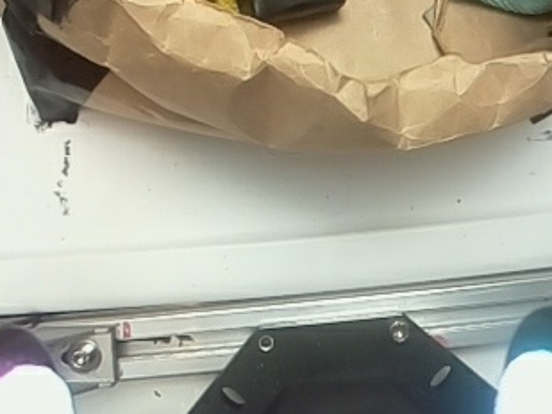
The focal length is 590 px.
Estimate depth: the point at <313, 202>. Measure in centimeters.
27.5 cm

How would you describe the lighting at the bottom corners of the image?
The bottom corners contain very bright, overexposed areas.

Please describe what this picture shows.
The picture shows a crumpled brown paper container holding some partly visible items on a white surface, with a metal rail and a black bracket-like part in the foreground.

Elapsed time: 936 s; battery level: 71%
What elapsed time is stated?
936 s

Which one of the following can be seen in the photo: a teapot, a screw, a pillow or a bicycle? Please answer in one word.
Screw

